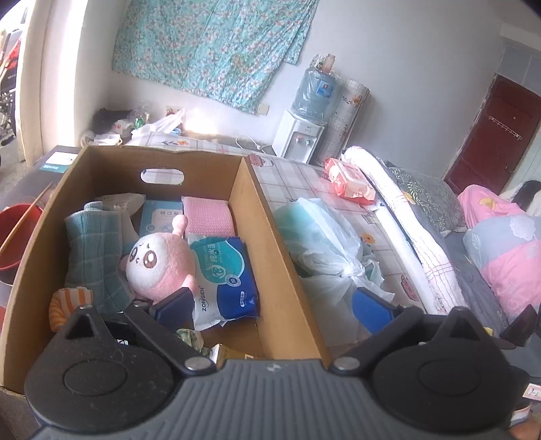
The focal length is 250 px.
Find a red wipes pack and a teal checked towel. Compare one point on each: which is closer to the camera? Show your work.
Red wipes pack: pixel (350, 180), depth ≈ 67.2 cm
Teal checked towel: pixel (92, 250), depth ≈ 21.4 cm
Depths: 21.4 < 67.2
Answer: teal checked towel
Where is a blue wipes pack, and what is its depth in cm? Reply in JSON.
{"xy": [224, 274], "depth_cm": 29.1}
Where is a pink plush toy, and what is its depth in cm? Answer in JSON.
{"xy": [158, 260], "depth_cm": 21.8}
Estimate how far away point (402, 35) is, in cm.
146.4
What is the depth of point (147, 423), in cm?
3.6
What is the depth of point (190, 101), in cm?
172.7
